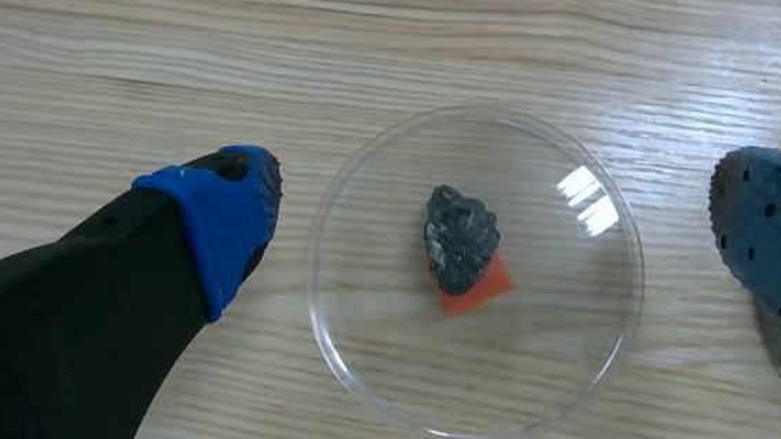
1. In actual dimensions, is the petri dish at (491, 375) or the dark rough mineral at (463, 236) shorter in length?
The dark rough mineral
2. The petri dish at (491, 375) remains still. In the picture, must the dark rough mineral travel down or up to get to it?
Down
